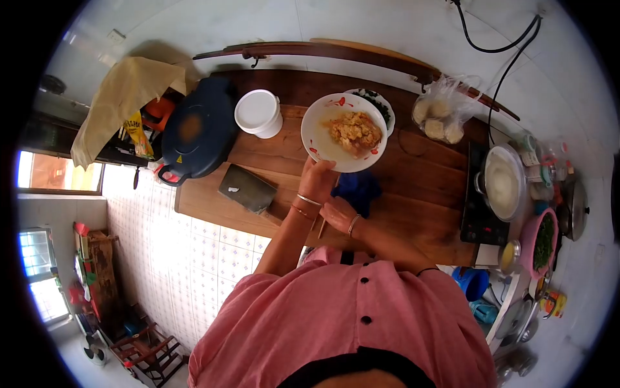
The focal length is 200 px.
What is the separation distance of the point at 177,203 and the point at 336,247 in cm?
62.7

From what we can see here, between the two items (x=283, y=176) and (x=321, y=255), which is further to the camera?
(x=283, y=176)

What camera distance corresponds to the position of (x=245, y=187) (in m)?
0.602

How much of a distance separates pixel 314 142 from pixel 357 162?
10.4 centimetres

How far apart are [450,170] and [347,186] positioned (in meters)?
0.394

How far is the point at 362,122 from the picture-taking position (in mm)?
409

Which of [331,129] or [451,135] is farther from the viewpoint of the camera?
[451,135]

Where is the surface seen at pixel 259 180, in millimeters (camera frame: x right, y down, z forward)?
(-203, -56, 603)

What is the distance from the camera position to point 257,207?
59.5 cm

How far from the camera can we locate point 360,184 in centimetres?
56.2

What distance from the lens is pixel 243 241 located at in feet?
4.621

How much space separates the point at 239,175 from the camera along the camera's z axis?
60.9 cm

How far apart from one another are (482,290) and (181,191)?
7.686ft

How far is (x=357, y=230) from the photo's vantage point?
47.2 cm

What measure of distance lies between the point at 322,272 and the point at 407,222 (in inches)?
15.16

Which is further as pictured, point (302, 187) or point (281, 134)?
point (281, 134)

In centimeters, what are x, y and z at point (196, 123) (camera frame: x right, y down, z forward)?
(-41.4, -24.5, 52.0)

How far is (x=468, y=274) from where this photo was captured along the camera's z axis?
1.200 m

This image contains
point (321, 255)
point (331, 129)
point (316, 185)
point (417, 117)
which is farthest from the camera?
point (417, 117)

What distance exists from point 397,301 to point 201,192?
0.690 meters

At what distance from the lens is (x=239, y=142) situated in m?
0.614

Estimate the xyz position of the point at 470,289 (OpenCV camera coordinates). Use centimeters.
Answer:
(121.9, 75.6, 120.2)

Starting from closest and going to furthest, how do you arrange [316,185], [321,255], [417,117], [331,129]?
[316,185], [331,129], [321,255], [417,117]
